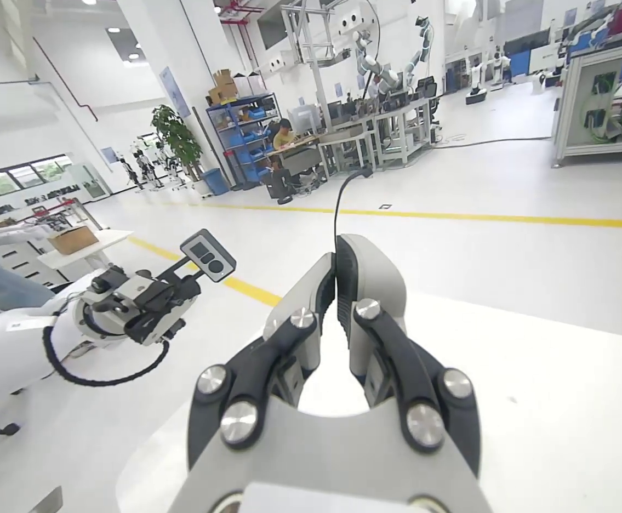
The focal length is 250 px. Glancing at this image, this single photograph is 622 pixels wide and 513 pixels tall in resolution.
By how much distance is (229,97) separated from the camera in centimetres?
471.4

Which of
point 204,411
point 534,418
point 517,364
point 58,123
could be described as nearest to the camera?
point 204,411

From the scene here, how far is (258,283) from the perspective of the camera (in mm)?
2150

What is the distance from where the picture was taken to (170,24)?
4366 millimetres

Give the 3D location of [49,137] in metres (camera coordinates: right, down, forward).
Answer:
(-5.308, -2.463, 5.520)

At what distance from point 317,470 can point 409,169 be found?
13.297 ft

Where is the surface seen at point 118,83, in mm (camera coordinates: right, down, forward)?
(-4262, -3887, 5846)

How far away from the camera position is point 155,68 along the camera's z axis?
15.892ft

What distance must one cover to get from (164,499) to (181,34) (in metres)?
6.272

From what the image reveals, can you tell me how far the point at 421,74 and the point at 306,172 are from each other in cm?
264.5

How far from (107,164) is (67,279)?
4.726 m

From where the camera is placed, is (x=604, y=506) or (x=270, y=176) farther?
(x=270, y=176)

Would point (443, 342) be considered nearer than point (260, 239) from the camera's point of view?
Yes

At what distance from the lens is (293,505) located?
0.161 ft

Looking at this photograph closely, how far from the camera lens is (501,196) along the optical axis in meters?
2.092

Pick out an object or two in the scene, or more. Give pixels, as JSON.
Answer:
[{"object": "black zip tie", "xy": [337, 212]}]

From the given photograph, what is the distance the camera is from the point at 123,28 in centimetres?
564.0

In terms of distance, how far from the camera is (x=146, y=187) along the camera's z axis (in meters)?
6.948
